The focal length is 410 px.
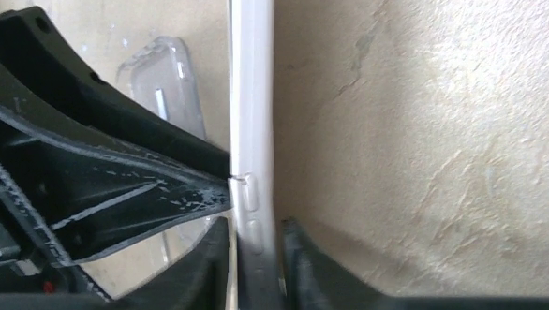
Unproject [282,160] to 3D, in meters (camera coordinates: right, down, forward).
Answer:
(0.004, 0.003, 0.190)

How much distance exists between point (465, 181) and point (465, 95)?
0.03 meters

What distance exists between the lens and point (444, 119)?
0.14m

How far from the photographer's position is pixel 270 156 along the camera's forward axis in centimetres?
12.5

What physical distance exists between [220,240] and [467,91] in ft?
0.29

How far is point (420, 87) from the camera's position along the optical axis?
14.0 cm

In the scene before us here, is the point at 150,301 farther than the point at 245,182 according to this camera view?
No

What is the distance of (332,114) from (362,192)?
0.110ft

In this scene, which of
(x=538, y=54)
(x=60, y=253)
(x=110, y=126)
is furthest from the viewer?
(x=110, y=126)

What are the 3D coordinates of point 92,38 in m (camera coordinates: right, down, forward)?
(-0.140, -0.089, 0.313)

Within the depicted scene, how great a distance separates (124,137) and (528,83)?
0.16m

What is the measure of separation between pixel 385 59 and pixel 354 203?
0.185 ft

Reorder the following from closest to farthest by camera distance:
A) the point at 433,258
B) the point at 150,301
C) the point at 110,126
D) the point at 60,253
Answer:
1. the point at 150,301
2. the point at 433,258
3. the point at 60,253
4. the point at 110,126

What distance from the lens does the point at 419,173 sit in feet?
0.47

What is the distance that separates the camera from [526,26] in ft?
0.38

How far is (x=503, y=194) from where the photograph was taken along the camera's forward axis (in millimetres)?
126

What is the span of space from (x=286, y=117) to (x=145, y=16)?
13.1 centimetres

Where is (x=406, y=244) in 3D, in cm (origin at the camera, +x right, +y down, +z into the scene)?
(4.9, 3.4, 15.1)

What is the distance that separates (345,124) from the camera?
0.16 metres

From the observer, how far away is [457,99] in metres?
0.13

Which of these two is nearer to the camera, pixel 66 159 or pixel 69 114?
pixel 66 159

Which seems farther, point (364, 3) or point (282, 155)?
point (282, 155)

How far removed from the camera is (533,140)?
0.390ft
